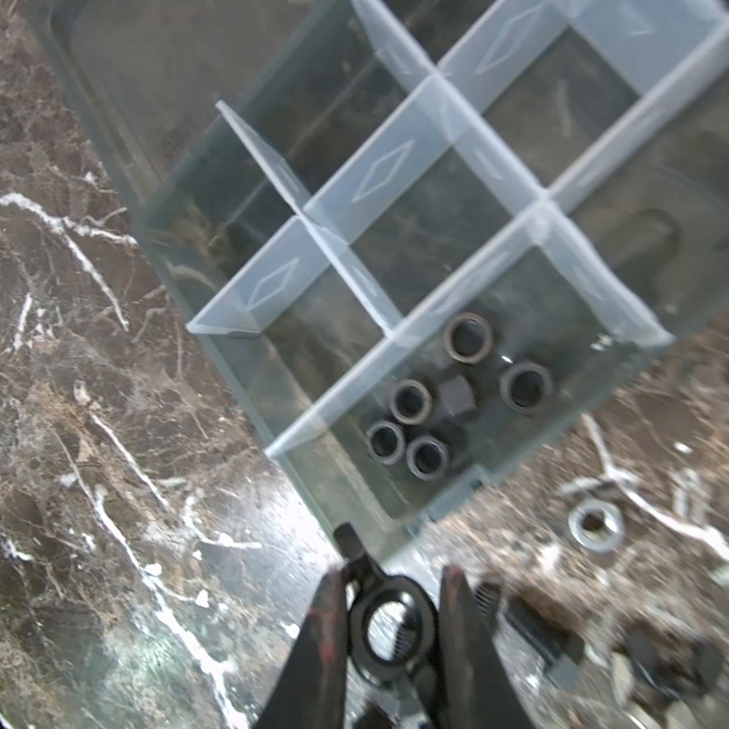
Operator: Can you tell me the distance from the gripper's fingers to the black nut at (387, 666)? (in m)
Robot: around 0.021 metres
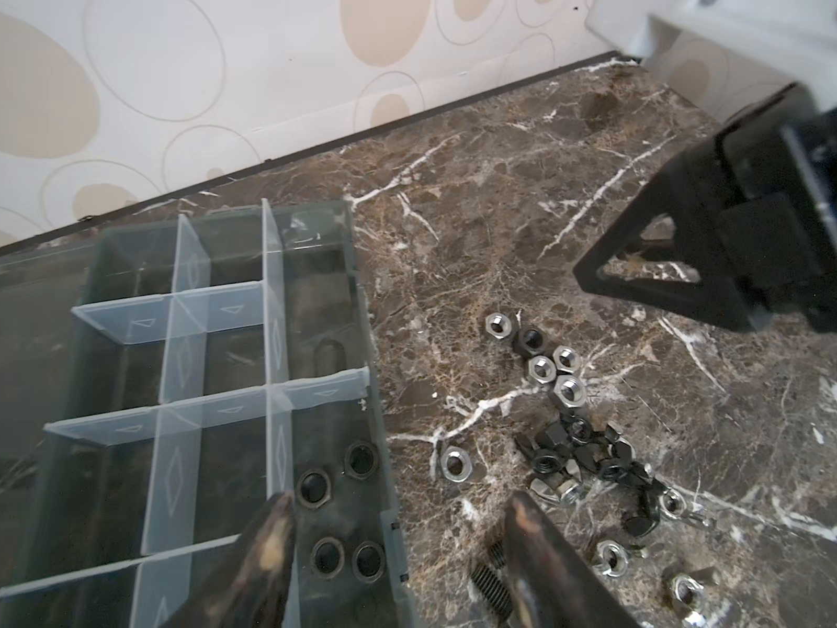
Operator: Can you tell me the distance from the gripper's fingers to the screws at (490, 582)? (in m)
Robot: around 0.174 metres
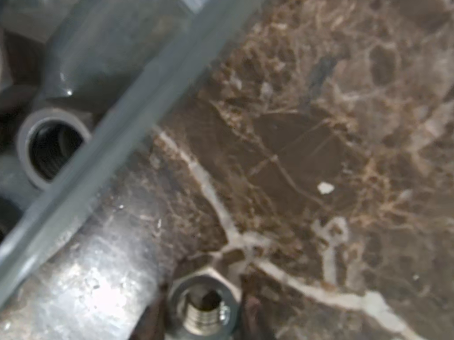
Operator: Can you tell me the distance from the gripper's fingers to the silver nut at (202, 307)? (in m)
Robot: around 0.003 metres
